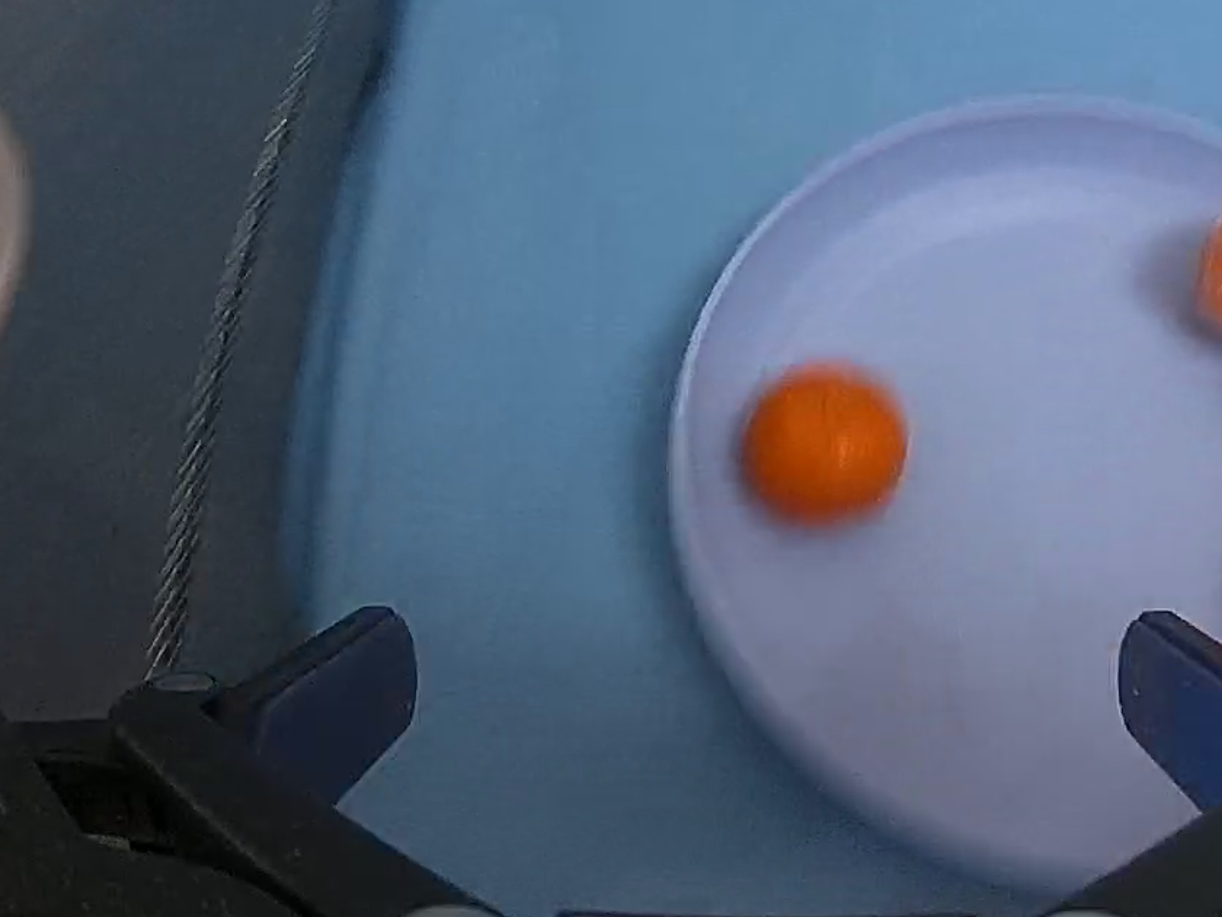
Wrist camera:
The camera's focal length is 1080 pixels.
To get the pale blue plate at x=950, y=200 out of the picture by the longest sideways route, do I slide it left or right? Left
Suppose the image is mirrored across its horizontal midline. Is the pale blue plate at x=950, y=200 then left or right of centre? Right
